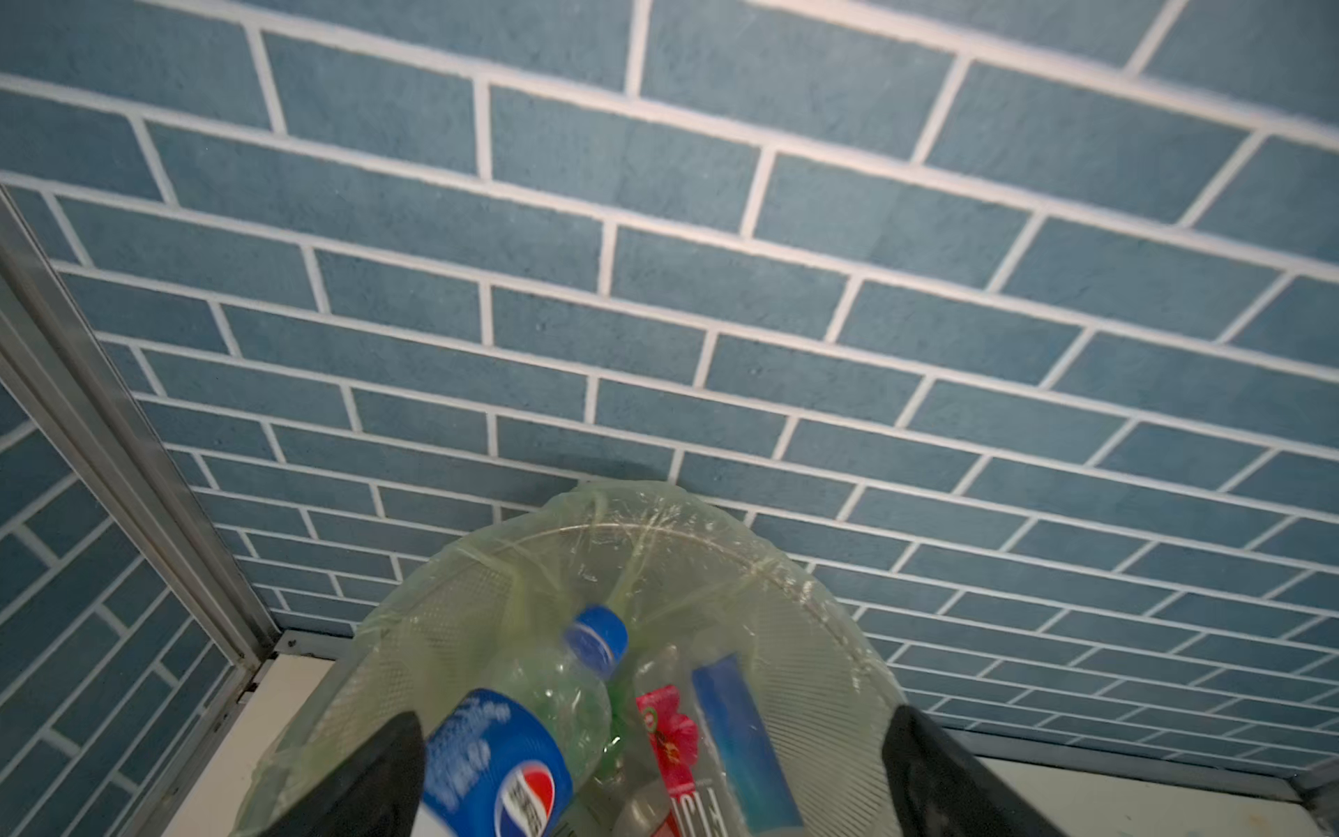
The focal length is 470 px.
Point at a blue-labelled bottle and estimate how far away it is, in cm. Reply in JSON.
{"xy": [518, 745], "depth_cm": 17.5}
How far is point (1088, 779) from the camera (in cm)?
51.0
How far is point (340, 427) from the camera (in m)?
0.32
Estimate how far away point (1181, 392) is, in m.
0.26
